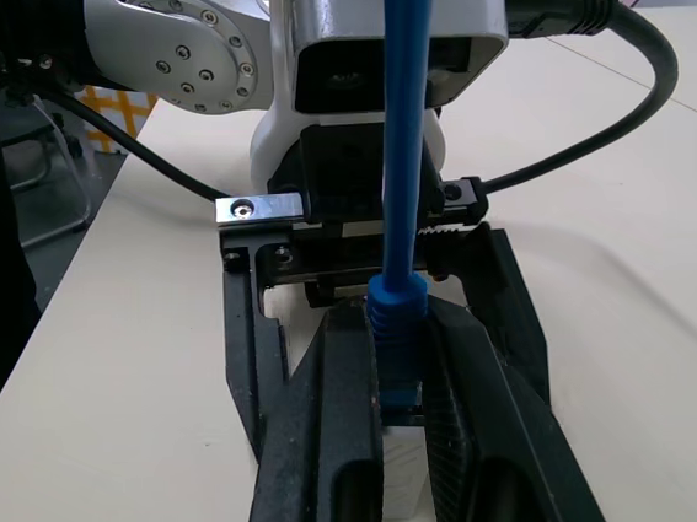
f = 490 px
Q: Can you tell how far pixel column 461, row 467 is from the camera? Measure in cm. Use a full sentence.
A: Pixel column 461, row 467 is at a depth of 6.2 centimetres.
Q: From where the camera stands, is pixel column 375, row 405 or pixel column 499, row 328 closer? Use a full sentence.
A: Between pixel column 499, row 328 and pixel column 375, row 405, the nearer to the camera turns out to be pixel column 375, row 405.
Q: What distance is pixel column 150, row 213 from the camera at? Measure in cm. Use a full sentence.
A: The distance from the camera to pixel column 150, row 213 is 26.9 centimetres.
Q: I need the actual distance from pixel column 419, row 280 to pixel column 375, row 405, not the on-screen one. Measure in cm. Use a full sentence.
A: Measured in 3D, the distance from pixel column 419, row 280 to pixel column 375, row 405 is 2.9 centimetres.
